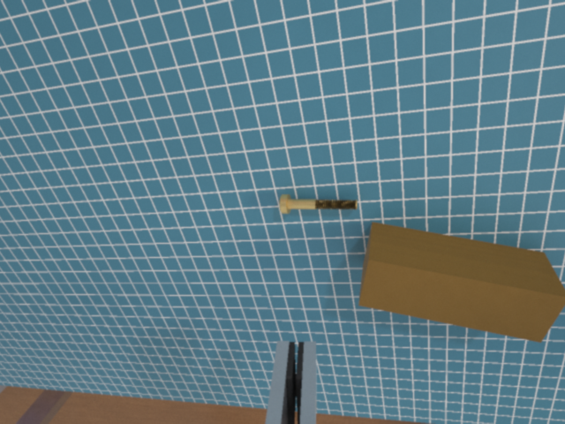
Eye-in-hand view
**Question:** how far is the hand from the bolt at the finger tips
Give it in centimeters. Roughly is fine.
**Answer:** roughly 10 centimeters

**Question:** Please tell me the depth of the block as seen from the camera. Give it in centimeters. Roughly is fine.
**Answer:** roughly 18 centimeters

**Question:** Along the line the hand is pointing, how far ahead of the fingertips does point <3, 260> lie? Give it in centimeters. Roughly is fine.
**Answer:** roughly 17 centimeters

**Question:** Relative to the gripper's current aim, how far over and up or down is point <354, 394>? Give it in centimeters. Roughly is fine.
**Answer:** 4 centimeters to the right / 16 centimeters down

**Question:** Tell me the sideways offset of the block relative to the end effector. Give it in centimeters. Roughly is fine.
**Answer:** 8 centimeters to the right

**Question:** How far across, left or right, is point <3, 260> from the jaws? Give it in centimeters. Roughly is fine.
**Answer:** 25 centimeters to the left

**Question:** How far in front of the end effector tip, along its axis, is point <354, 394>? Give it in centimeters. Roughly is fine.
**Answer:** roughly 13 centimeters

